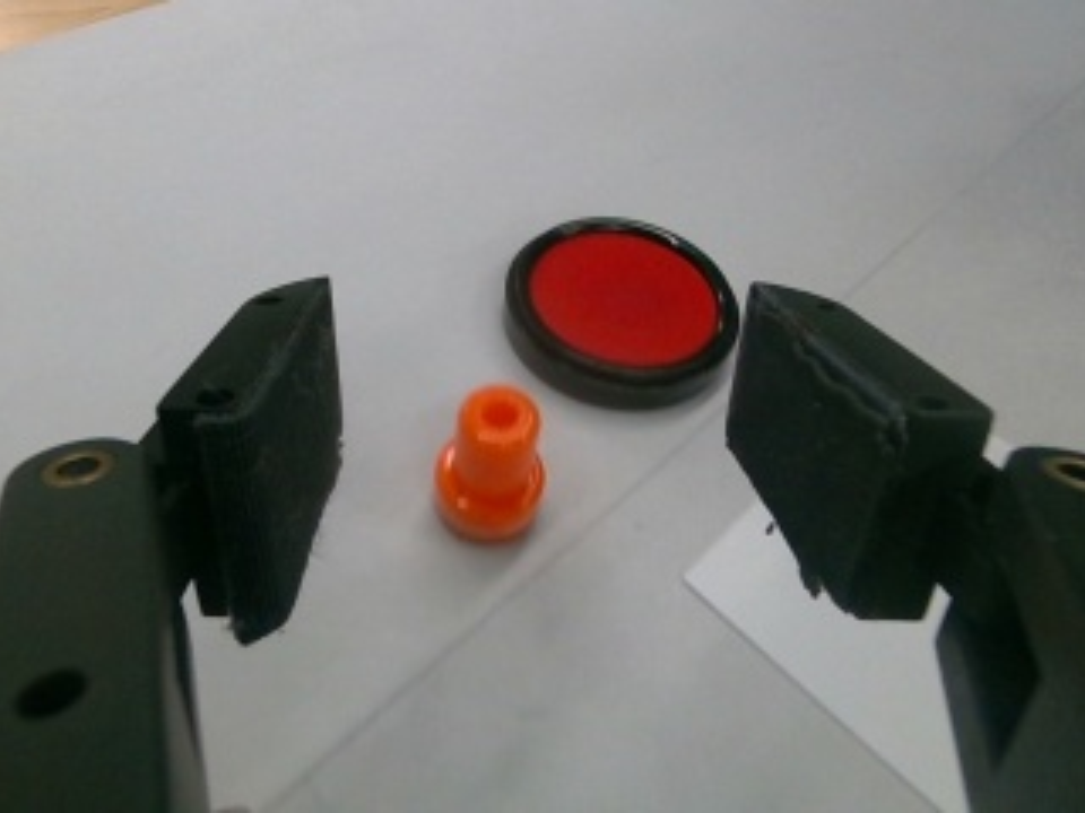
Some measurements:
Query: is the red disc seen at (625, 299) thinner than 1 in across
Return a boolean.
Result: False
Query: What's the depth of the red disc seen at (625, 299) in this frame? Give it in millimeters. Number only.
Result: 214
